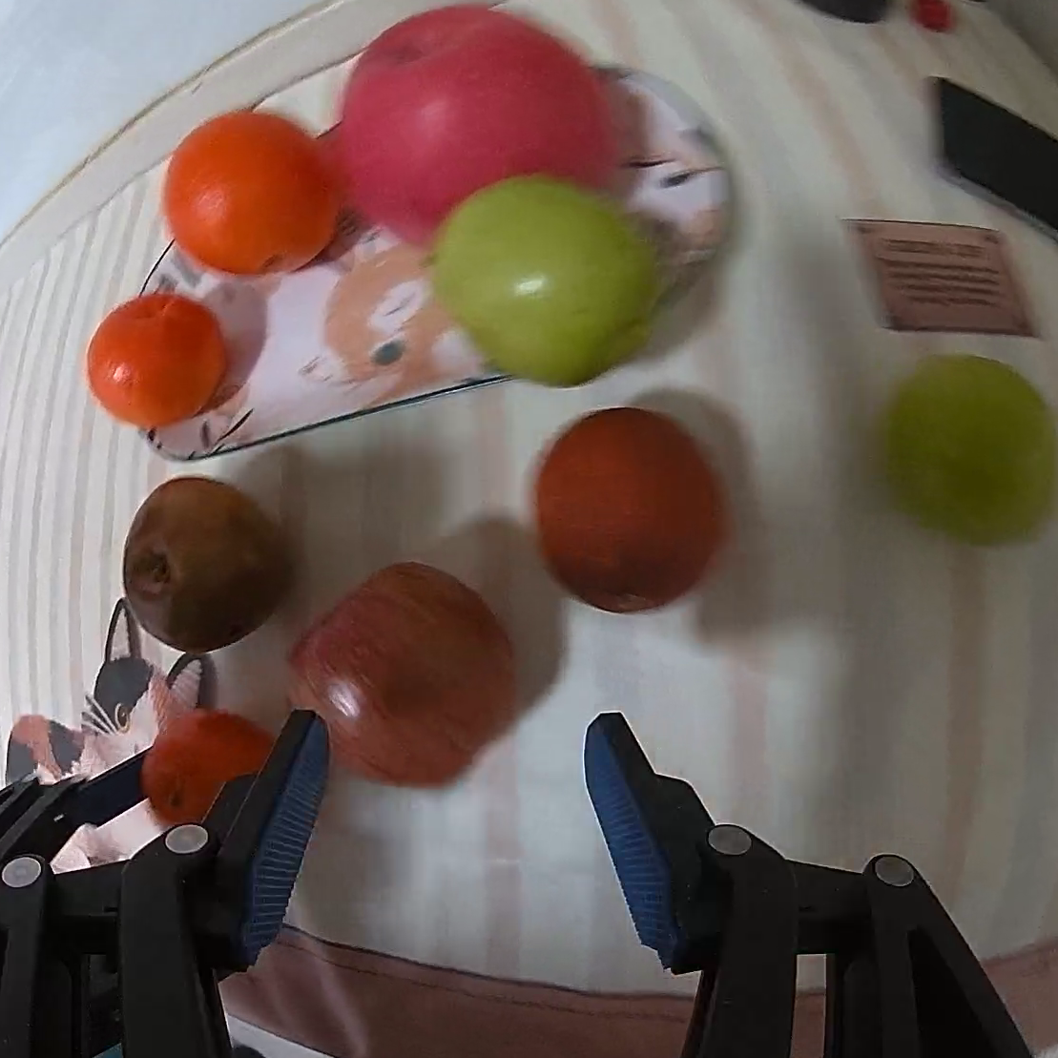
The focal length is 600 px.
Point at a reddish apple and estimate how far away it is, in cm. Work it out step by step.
Pixel: (404, 671)
Edge pixels: (337, 603), (478, 756)
Apparent span = √((478 − 337)² + (756 − 603)²) = 208 px
Physical span ≈ 5.8 cm
Depth = focal length × physical span ÷ apparent span = 600 × 5.8 ÷ 208 = 16.7 cm
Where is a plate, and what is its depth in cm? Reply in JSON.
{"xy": [696, 182], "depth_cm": 15.5}
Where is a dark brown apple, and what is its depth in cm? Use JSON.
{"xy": [203, 565], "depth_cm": 18.4}
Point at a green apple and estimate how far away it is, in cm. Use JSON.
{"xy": [542, 278], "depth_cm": 12.0}
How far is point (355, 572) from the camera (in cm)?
21.9
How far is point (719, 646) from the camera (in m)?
0.168
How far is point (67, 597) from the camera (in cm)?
30.1
